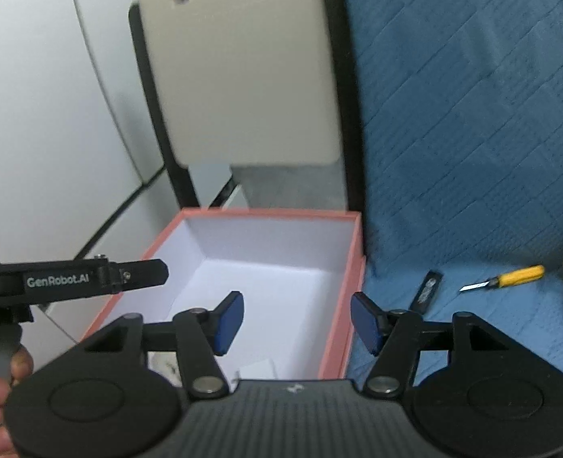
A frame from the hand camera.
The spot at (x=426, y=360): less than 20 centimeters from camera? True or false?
false

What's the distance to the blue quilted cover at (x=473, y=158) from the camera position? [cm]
31.6

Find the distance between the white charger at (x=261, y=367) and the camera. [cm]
33.9

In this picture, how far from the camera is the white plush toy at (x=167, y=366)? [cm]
32.4

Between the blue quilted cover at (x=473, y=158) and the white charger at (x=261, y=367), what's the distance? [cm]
37.4

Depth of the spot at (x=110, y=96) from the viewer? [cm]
49.1

